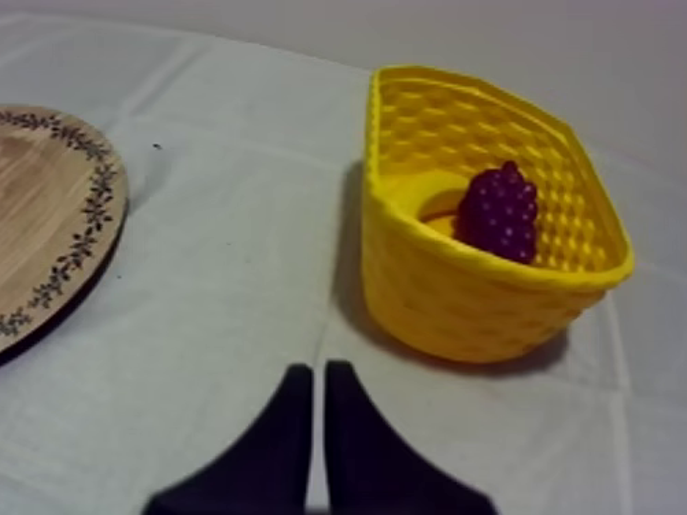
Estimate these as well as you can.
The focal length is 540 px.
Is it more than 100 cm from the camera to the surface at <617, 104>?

no

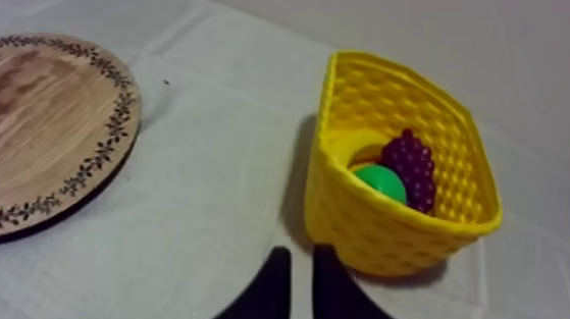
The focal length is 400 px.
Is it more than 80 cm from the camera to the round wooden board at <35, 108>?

no

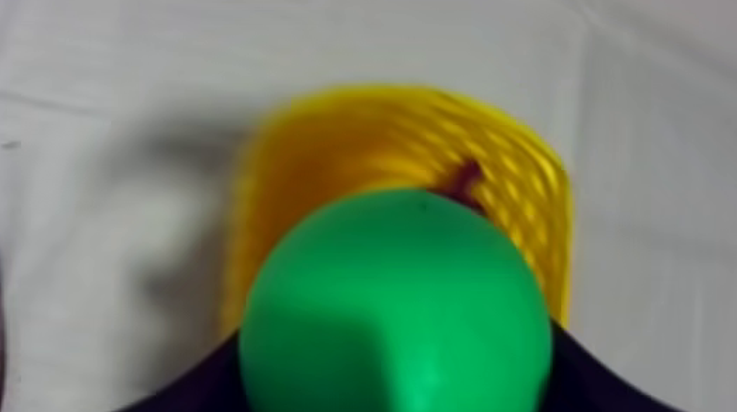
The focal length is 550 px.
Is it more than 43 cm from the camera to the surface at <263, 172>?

no

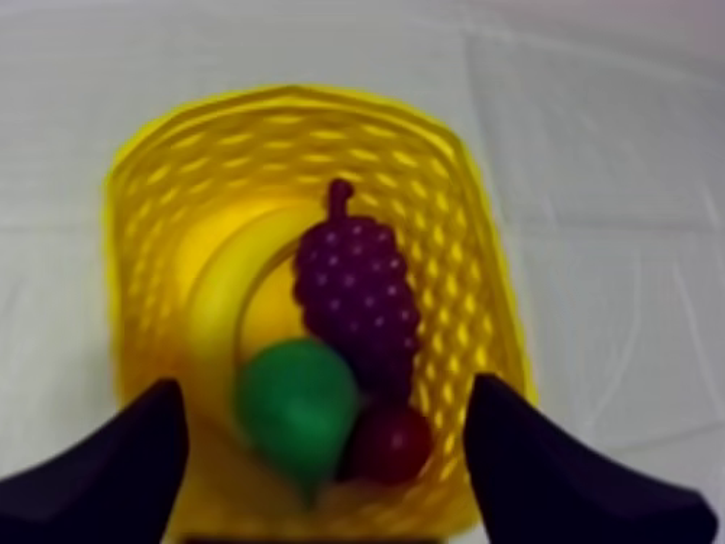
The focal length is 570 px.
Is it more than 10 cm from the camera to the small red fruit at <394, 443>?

yes

